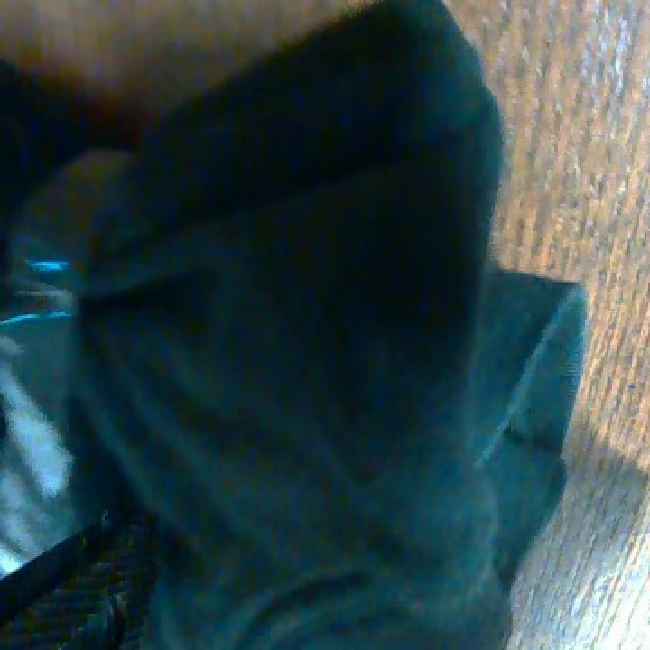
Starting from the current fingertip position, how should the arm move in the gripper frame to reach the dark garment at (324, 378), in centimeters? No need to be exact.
Shift 1cm left, 3cm up and 0cm back.
